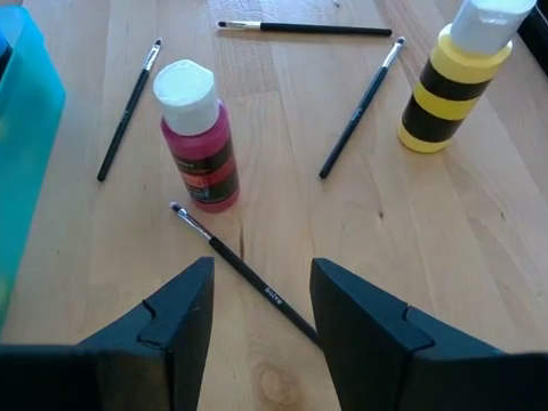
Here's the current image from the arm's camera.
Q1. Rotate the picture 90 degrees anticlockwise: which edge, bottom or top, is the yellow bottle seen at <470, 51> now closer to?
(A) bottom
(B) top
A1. B

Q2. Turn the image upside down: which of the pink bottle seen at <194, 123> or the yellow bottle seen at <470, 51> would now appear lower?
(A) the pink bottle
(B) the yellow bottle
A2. B

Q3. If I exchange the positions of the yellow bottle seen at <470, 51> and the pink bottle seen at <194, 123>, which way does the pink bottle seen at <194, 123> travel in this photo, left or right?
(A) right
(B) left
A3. A

